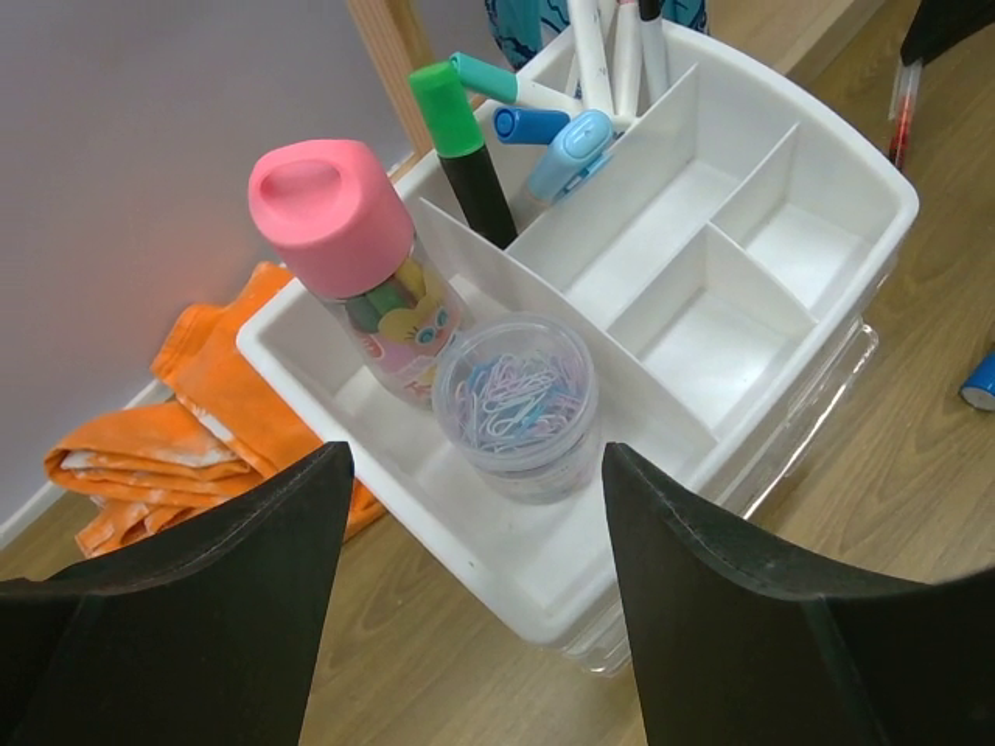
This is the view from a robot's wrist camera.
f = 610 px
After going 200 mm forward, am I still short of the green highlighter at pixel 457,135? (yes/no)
No.

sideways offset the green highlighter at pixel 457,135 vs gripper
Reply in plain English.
Just about 11 mm left.

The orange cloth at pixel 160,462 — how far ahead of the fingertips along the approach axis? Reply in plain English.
About 171 mm.

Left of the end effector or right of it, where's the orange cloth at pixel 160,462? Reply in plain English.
left

